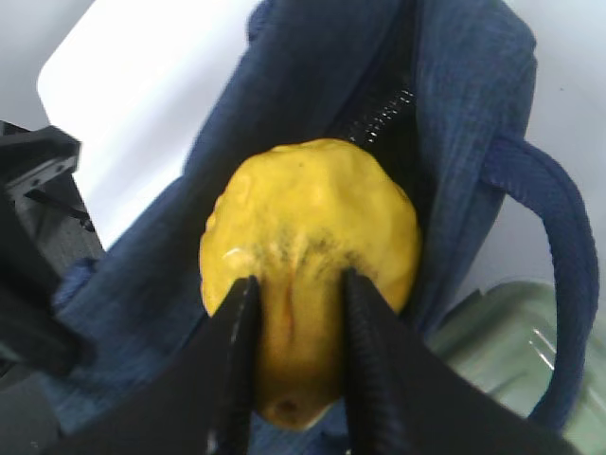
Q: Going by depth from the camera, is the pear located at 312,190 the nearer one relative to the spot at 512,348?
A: Yes.
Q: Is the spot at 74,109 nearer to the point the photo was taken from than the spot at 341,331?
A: No.
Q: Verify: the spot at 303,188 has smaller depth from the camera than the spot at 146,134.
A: Yes.
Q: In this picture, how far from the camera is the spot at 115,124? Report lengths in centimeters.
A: Approximately 54.7 cm.
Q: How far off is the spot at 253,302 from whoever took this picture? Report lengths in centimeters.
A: Approximately 10.2 cm.
